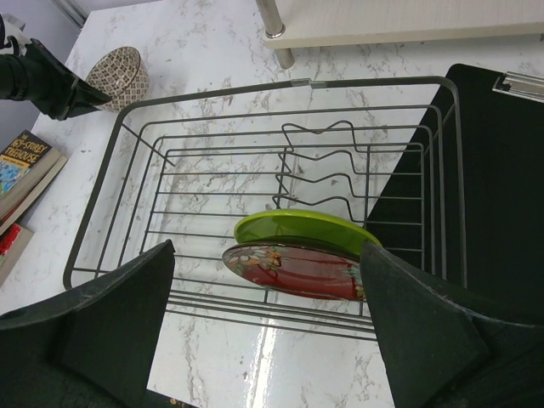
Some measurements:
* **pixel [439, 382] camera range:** 8.0cm.
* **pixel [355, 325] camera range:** 36.8cm.
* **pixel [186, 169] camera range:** 52.1cm.
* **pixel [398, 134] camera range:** 43.6cm.
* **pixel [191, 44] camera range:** 62.9cm.
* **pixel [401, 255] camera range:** 37.8cm.
